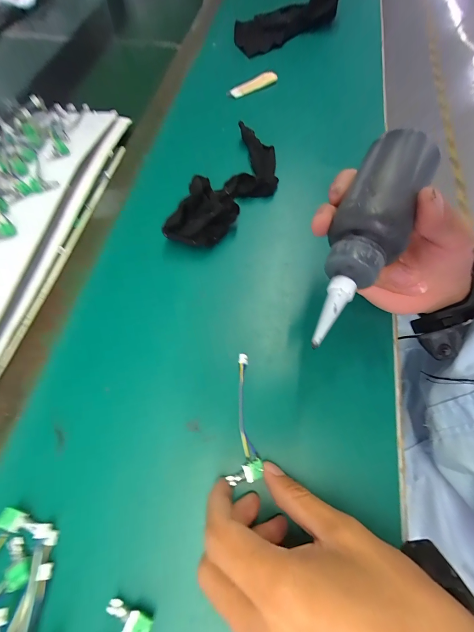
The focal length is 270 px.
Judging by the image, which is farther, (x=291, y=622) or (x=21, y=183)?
(x=21, y=183)

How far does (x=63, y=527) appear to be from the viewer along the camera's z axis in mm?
199

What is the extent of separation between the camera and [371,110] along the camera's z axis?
65.1cm

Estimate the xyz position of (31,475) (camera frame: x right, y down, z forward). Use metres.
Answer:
(-0.159, 0.123, 0.211)

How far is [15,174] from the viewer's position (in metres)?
0.317

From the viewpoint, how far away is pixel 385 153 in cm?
18.2

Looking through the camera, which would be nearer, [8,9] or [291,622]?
[291,622]

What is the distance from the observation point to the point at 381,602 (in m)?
0.122

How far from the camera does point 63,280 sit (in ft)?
0.958

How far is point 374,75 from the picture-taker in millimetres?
596

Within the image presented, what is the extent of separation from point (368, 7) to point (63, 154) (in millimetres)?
600

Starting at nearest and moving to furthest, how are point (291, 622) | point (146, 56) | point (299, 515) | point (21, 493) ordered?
point (291, 622) < point (299, 515) < point (21, 493) < point (146, 56)

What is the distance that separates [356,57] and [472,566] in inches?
32.58

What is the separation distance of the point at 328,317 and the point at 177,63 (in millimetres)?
591

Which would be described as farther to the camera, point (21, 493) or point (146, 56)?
point (146, 56)

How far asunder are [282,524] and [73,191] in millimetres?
394

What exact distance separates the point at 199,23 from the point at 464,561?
0.913 m

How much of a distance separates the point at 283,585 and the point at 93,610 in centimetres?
14.5

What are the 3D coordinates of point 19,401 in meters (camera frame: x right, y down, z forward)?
(-0.186, 0.073, 0.234)

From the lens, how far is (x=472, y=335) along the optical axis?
25.5cm

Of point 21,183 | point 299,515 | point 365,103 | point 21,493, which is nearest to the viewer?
point 299,515

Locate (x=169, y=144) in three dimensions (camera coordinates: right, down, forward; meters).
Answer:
(-0.105, -0.267, 0.426)

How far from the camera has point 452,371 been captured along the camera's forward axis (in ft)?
0.871
